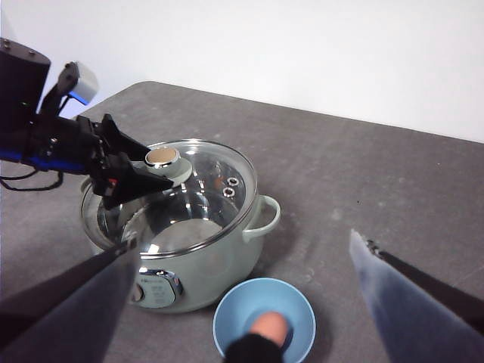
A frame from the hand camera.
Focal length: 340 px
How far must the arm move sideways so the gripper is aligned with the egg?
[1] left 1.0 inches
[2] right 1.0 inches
[2]
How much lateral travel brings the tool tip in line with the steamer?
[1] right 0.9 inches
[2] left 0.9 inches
[2]
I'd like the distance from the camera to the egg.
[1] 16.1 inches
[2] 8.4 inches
[1]
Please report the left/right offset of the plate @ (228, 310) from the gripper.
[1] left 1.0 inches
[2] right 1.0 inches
[1]
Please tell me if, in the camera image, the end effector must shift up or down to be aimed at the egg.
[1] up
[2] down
[2]
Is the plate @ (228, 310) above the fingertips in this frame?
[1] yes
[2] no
[2]
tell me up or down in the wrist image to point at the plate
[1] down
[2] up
[1]
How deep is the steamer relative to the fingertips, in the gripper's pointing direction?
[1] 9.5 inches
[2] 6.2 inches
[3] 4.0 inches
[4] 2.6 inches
[1]
